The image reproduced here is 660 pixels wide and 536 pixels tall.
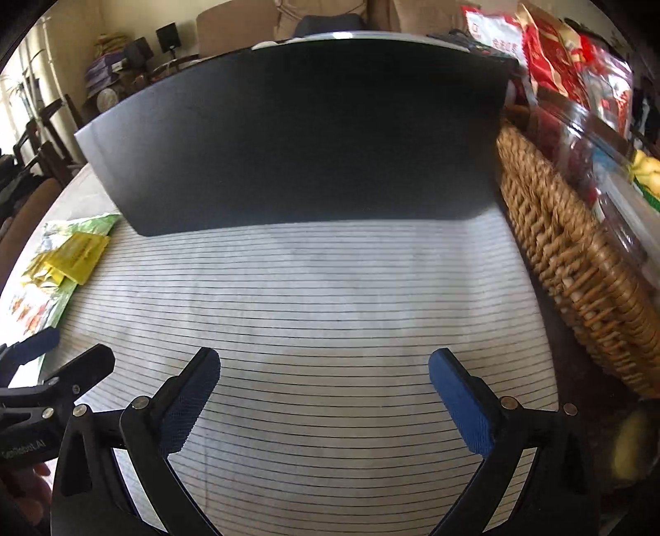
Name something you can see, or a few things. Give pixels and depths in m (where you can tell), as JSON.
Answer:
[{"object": "wicker basket", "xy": [578, 268]}, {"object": "yellow sachets", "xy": [78, 256]}, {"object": "black box", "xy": [297, 136], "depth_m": 0.127}, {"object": "tablecloth", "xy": [330, 309], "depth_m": 0.140}]

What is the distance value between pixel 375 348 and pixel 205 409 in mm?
97

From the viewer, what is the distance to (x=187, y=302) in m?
0.150

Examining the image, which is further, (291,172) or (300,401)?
(291,172)

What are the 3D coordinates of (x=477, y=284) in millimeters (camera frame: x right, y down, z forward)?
(97, 7, 141)

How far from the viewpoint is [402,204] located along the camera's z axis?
0.543ft

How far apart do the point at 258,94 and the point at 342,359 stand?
144mm

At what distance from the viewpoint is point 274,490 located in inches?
3.39

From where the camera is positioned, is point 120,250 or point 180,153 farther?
point 120,250

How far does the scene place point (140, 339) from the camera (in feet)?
0.444

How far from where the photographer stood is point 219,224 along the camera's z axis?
186 mm

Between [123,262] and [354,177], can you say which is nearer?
[354,177]

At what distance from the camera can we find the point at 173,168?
0.463ft

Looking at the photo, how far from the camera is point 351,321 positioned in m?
0.135

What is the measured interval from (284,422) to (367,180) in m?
0.146

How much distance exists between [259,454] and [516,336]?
0.512 ft

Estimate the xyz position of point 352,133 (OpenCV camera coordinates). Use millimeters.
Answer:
(16, -77, 124)

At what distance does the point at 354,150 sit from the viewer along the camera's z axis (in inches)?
5.24
